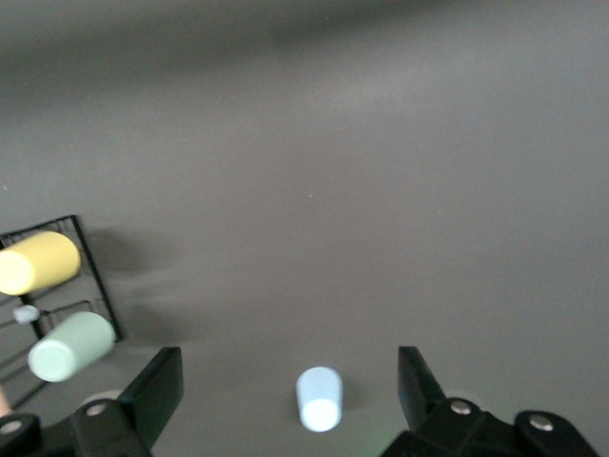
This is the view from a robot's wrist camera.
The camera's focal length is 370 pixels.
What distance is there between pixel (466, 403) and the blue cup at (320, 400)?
49.6 cm
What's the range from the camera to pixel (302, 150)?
58.3 cm
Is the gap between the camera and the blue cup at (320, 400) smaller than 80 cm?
yes
